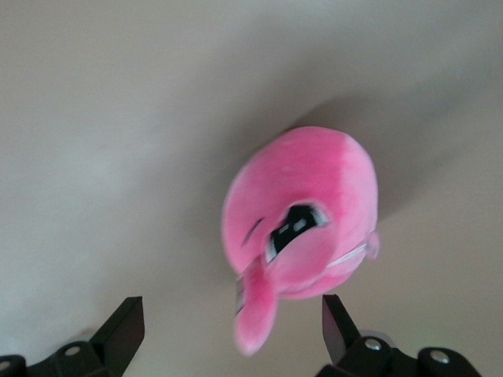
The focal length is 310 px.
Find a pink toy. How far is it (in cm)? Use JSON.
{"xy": [299, 220], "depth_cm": 22.2}
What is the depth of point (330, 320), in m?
0.135
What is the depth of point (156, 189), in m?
0.410
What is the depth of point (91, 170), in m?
0.412
